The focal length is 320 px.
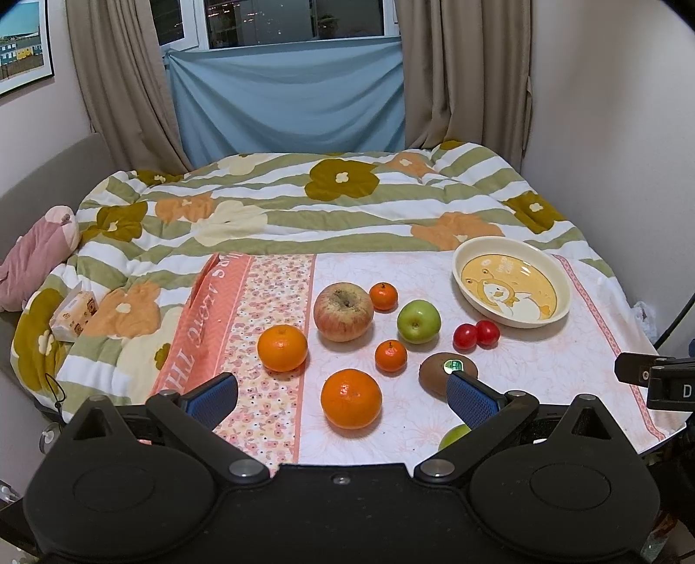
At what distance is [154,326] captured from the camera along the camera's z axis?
695 millimetres

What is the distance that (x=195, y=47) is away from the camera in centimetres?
109.0

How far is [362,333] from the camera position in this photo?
389 mm

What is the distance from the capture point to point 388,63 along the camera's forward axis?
4.073ft

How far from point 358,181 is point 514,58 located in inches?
41.01

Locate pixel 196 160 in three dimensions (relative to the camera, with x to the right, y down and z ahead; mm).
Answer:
(-777, -758, 1495)

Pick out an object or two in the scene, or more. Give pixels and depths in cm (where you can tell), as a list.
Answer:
- tissue pack (72,315): 60.6 cm
- red-yellow apple (343,310): 36.8 cm
- kiwi (439,369): 33.0 cm
- green apple (418,321): 37.2 cm
- cream plate (474,300): 39.9 cm
- pink plush (35,260)

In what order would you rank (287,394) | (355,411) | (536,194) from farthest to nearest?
(536,194)
(287,394)
(355,411)

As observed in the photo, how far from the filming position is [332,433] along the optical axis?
0.320 m

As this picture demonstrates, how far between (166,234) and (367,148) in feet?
3.584

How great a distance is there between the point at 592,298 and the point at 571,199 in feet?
3.082

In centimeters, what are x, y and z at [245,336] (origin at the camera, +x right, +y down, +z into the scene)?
(-12.9, 4.6, 42.1)

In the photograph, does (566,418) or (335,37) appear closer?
(566,418)

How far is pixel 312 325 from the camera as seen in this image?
0.429 metres

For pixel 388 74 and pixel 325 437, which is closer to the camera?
pixel 325 437

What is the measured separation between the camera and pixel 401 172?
40.91 inches

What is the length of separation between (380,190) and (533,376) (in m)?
0.800

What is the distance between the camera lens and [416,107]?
1.235 metres
